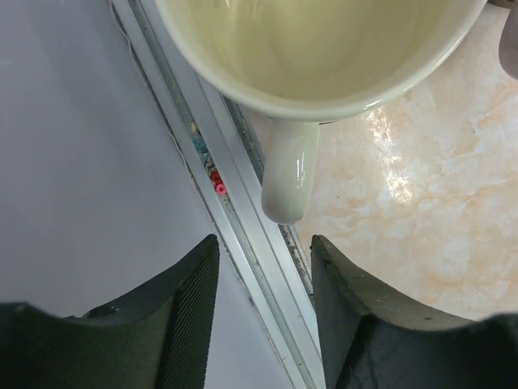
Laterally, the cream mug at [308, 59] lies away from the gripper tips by 22 millimetres right.
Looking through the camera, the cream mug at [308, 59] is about 179 millimetres away.
